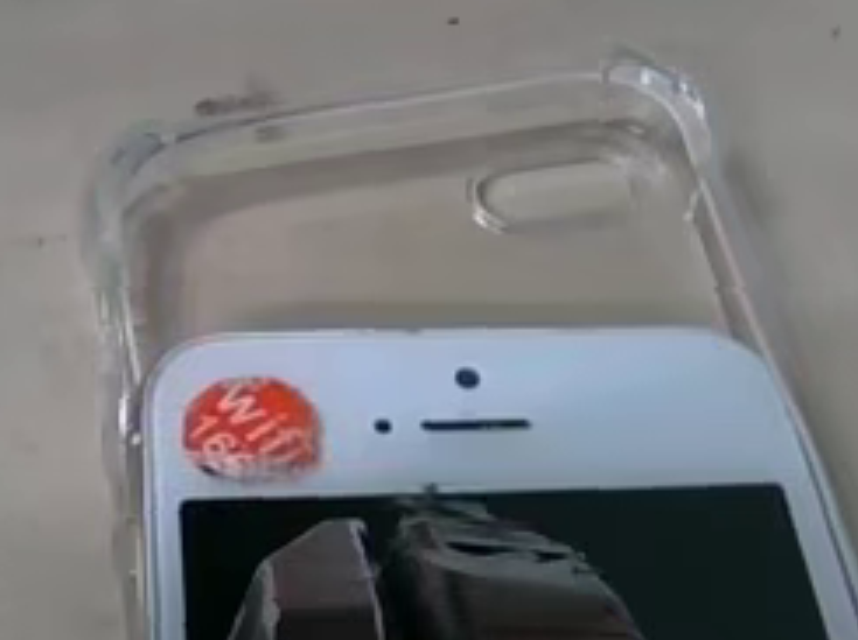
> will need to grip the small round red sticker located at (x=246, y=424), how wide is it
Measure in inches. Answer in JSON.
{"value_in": 0.5}
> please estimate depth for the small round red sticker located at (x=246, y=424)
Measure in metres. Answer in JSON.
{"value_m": 0.118}
